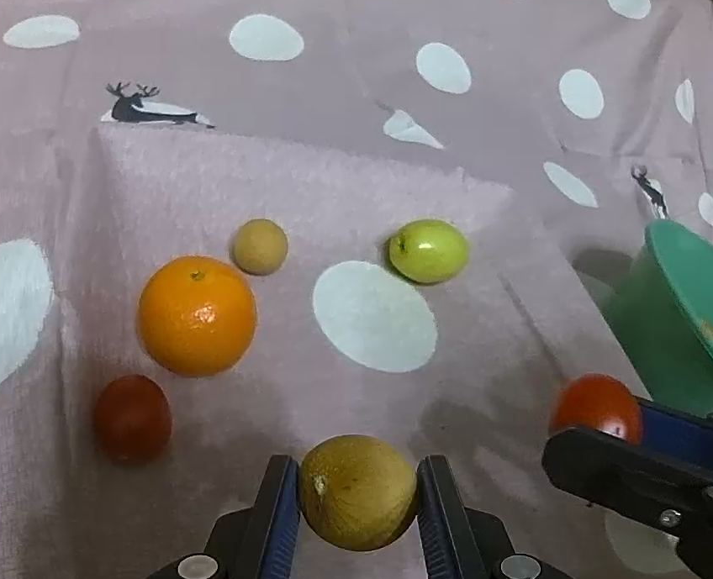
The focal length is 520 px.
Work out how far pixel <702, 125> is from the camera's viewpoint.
63.4 centimeters

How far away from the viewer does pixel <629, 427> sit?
12.7 centimeters

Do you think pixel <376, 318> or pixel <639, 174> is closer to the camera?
Pixel <376, 318>

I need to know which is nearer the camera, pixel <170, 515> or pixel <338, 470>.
Pixel <338, 470>

